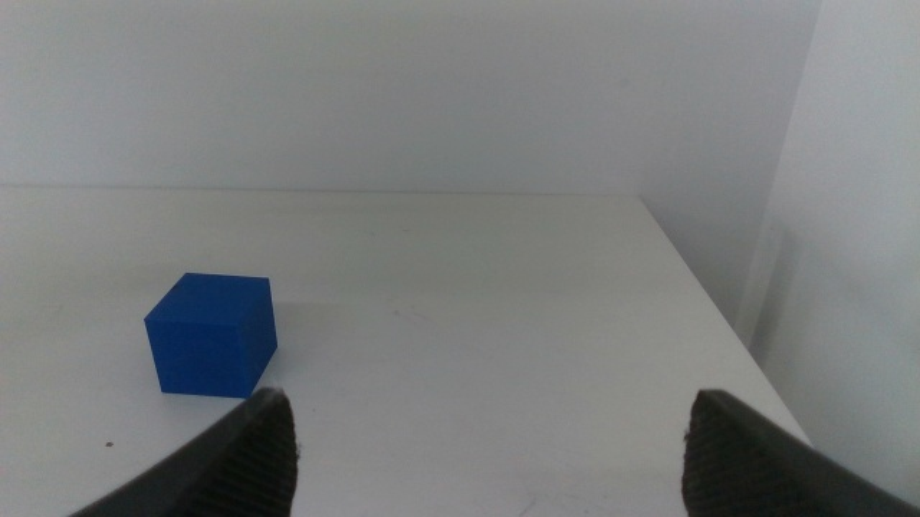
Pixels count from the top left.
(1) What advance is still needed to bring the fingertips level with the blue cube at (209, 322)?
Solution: Looks like 21.3 centimetres.
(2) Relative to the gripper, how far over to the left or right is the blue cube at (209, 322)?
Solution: My estimate is 14.0 centimetres to the left.
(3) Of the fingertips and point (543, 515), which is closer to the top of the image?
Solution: The fingertips are nearer the top of the image than point (543, 515).
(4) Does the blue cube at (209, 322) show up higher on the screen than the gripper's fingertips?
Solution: Yes.
